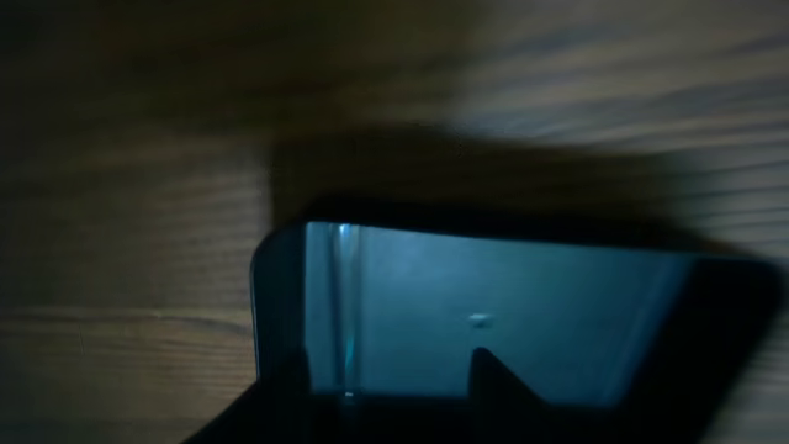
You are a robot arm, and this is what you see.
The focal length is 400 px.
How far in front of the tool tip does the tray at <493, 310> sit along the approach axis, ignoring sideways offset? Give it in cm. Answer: 7.8
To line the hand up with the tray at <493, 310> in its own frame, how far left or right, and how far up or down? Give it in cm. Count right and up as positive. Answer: 4.4, -4.2
